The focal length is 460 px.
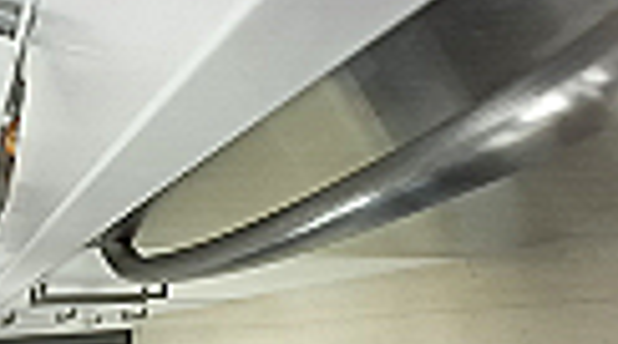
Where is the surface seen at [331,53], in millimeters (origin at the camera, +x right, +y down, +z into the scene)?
(7, -38, 145)

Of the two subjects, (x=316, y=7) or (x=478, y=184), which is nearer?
(x=316, y=7)

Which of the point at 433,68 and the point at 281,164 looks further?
the point at 281,164

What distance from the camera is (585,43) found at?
5.18 inches

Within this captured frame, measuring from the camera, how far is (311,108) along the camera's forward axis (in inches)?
7.51

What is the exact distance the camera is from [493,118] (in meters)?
0.15

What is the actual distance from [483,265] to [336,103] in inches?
34.58

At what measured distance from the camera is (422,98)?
0.18m

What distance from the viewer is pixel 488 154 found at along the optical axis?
15.7 cm

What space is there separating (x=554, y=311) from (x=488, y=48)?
847mm

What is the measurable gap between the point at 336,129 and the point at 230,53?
76 mm

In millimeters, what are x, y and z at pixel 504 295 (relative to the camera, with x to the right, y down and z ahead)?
(388, 248, 919)

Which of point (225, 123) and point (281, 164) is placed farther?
point (281, 164)

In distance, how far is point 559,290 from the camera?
842mm

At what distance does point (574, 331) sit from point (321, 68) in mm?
873

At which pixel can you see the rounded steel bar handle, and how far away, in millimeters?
(417, 179), 175 millimeters

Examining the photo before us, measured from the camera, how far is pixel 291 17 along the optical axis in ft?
0.44

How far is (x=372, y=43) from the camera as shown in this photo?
0.15 metres
